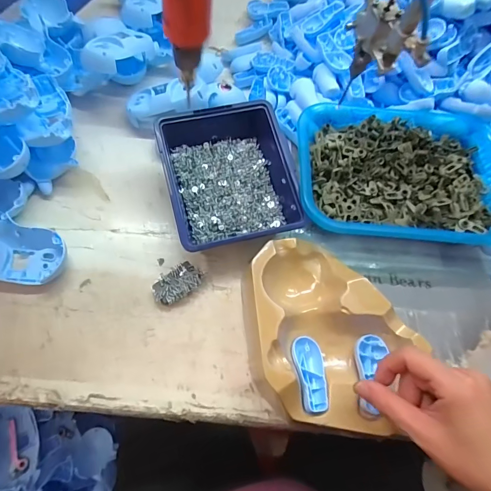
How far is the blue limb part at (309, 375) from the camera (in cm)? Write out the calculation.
Endpoints: (302, 335), (320, 414)
True span ≈ 7.8 cm
Span in pixels = sqrt((320 - 302)^2 + (414 - 335)^2) = 81 px
Focal length ≈ 350 px
Depth = focal length * true span / span in pixels = 350 * 7.8 / 81 = 33.7 cm
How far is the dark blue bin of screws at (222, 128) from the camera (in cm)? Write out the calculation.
Endpoints: (215, 107), (245, 239)
True span ≈ 16.2 cm
Span in pixels = sqrt((245 - 215)^2 + (239 - 107)^2) = 135 px
Depth = focal length * true span / span in pixels = 350 * 16.2 / 135 = 42.0 cm
